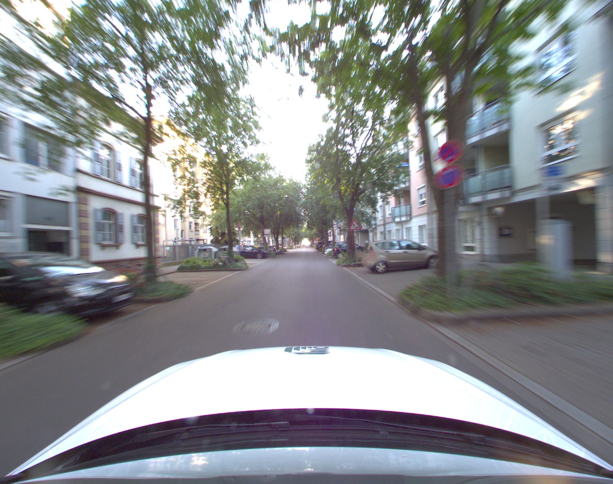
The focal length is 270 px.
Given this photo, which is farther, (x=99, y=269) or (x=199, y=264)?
(x=199, y=264)

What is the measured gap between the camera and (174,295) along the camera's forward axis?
8543mm

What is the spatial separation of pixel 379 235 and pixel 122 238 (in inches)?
1040

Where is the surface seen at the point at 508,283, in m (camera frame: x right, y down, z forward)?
(4.03, 0.83, 5.47)

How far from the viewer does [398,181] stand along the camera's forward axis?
17.2m

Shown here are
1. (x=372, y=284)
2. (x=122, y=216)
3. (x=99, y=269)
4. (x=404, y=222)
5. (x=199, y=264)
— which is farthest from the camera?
(x=404, y=222)

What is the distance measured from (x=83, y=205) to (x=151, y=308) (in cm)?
938

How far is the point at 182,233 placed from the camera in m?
43.4

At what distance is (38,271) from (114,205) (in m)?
11.3

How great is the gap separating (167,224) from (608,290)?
41222 mm

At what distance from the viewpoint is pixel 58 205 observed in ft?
39.3

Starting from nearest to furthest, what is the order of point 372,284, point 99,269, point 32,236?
point 99,269
point 372,284
point 32,236

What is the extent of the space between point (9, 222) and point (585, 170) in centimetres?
2006

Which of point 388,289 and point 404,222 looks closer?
point 388,289

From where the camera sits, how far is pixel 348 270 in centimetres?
1582

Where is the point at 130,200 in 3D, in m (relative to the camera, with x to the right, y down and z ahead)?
(-10.92, -2.52, 16.67)

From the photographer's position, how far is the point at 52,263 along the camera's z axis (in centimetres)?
623

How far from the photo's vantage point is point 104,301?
5.95 meters

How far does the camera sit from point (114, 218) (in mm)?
15490

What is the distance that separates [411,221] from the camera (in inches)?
920

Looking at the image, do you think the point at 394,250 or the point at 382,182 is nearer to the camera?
the point at 394,250

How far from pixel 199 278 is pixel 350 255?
31.2 feet

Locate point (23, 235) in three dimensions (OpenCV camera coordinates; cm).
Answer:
(-1095, -24, 1039)
